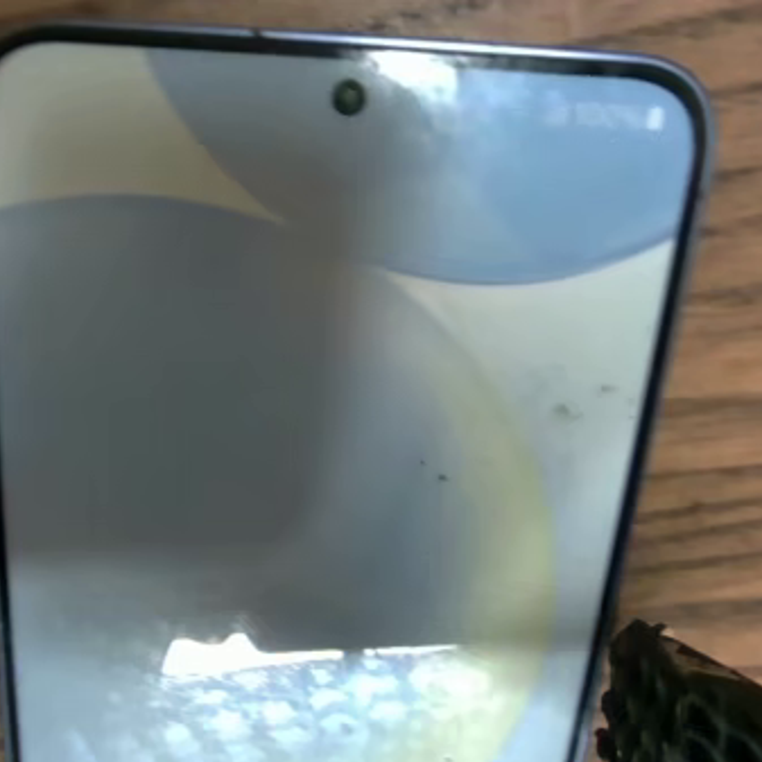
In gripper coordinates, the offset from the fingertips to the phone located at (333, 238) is 7 mm right, 55 mm up and 4 mm forward.
